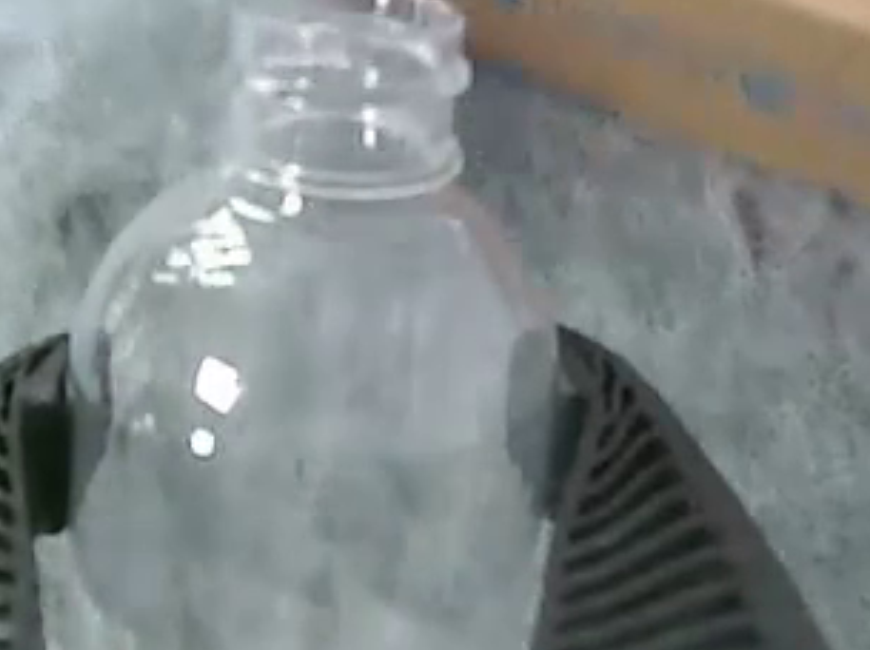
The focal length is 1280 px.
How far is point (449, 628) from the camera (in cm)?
12.8
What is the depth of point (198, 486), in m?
0.12
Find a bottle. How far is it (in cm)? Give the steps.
Pixel: (318, 337)
Opposite edges: (74, 397), (547, 427)
Apparent span = √((547 - 74)² + (427 - 397)²) = 474 px
True span ≈ 4.5 cm
Distance = focal length × true span / apparent span = 1280 × 4.5 / 474 = 12.2 cm
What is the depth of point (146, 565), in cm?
12.4
